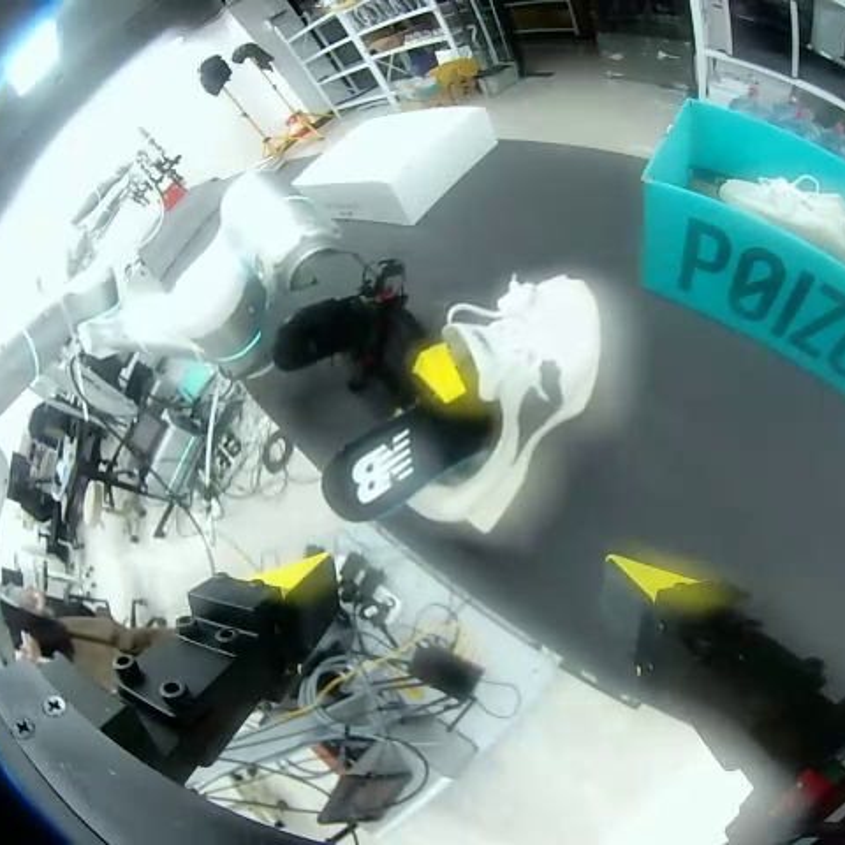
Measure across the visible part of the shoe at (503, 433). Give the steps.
Actual size ≈ 25.4 cm
Edge pixels: (484, 532), (533, 285)
Apparent size = √((533 − 484)² + (532 − 285)²) = 252 px
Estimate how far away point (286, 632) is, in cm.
7.0
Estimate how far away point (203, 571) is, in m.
1.450
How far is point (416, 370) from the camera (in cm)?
27.3
